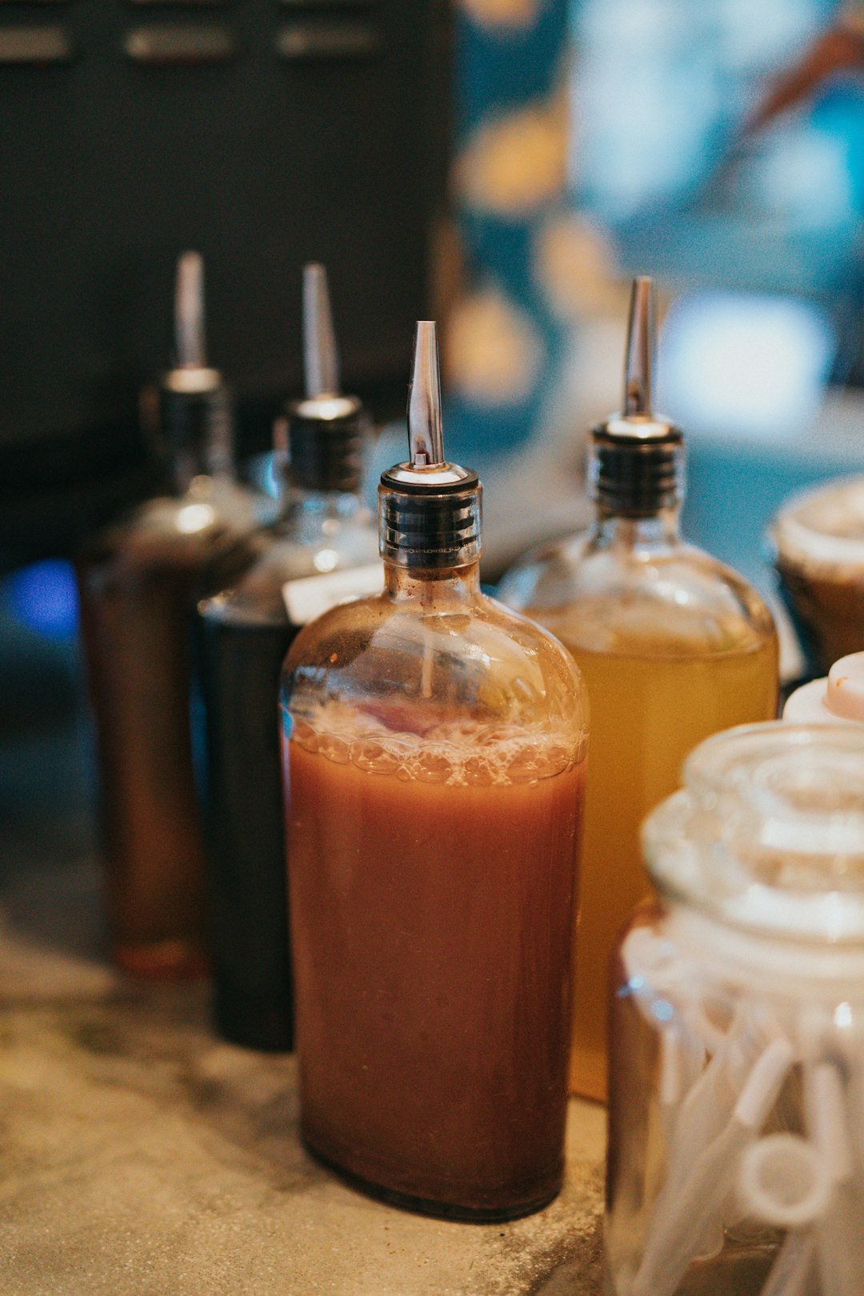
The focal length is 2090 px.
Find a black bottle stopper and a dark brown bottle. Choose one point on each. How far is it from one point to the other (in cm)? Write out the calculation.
Black bottle stopper: at (638, 430), depth: about 70.3 cm
Dark brown bottle: at (254, 666), depth: about 74.7 cm
Gap in the image plane: about 15.5 cm
Depth gap = 74.7 - 70.3 = 4.4 cm
Straight-line distance = sqrt(gap in the image plane^2 + depth gap^2) = sqrt(15.5^2 + 4.4^2) = 16.1 cm
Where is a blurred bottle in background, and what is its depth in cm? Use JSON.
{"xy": [642, 662], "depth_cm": 70.8}
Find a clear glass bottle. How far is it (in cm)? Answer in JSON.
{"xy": [432, 861], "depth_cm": 66.3}
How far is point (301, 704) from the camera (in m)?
0.68
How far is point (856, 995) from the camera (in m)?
0.58
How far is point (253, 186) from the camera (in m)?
0.87
